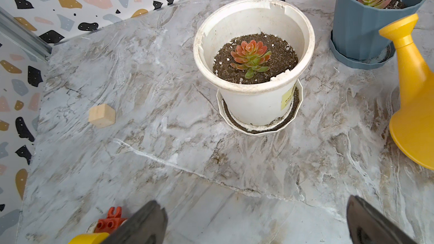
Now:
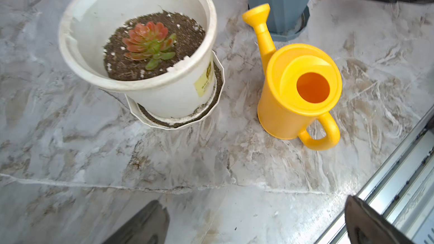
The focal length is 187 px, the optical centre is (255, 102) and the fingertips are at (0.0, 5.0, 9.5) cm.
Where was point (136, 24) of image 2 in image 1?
[242, 42]
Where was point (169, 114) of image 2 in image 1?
[250, 120]
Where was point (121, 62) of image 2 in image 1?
[225, 70]
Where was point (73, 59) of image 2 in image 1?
[201, 62]
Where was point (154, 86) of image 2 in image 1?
[258, 91]
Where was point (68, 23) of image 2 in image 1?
[201, 36]
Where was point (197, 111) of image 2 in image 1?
[273, 123]
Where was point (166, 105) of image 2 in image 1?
[252, 111]
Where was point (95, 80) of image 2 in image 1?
[216, 79]
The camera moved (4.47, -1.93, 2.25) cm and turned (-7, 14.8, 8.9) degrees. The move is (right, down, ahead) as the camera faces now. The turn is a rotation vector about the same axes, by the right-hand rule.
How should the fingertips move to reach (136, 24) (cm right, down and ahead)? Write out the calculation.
Match in image 1: (242, 42)
Lens distortion: small
Corrected for the turn = (242, 42) rotated by (7, -14.8, -8.9) degrees = (177, 18)
Shift in x = 177 - 136 = 41 px
Pixels from centre = 177 - 255 = -78 px
Depth = (focal length · move right - pixels from centre · move ahead) / shift = (187 · 4.47 - (-78) · 2.25) / 41 = (835.89 - (-175.5)) / 41 = 1011.39 / 41 = 24.7 cm
Right of the camera ≈ -15.8 cm
Down from the camera ≈ -9.6 cm
From the fingertips = (right, down, depth) - fingertips = (-15.8, -9.6, 24.7) - (0.0, 5.0, 9.5) = (-15.8, -14.6, 15.2) cm
Between the fingers? no
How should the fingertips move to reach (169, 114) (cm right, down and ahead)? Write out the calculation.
Match in image 1: (250, 120)
Lens distortion: small
Corrected for the turn = (250, 120) rotated by (7, -14.8, -8.9) degrees = (202, 102)
Shift in x = 202 - 169 = 33 px
Pixels from centre = 202 - 255 = -53 px
Depth = (focal length · move right - pixels from centre · move ahead) / shift = (187 · 4.47 - (-53) · 2.25) / 33 = (835.89 - (-119.25)) / 33 = 955.14 / 33 = 28.9 cm
Right of the camera ≈ -13.4 cm
Down from the camera ≈ 1.7 cm
From the fingertips = (right, down, depth) - fingertips = (-13.4, 1.7, 28.9) - (0.0, 5.0, 9.5) = (-13.4, -3.3, 19.4) cm
Between the fingers? no
